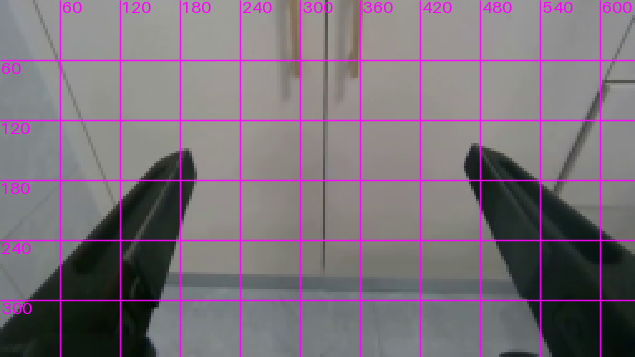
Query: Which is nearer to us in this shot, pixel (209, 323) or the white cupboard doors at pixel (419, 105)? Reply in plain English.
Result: Should be the white cupboard doors at pixel (419, 105).
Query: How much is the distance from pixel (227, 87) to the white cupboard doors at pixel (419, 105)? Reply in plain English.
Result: I get 11.4 inches.
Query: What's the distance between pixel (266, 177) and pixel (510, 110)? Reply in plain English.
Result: About 15.9 inches, straight-line.
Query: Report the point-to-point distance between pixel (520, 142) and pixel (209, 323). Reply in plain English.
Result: Around 27.9 inches.
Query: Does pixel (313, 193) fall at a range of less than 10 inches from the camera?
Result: no
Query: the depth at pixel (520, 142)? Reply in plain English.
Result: Approximately 23.4 inches.
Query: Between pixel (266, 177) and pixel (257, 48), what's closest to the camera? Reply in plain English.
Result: Pretty sure it's pixel (257, 48).
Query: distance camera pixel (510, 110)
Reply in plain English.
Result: About 22.1 inches from the camera.
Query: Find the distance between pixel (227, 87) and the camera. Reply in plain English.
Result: I'd say 21.4 inches.
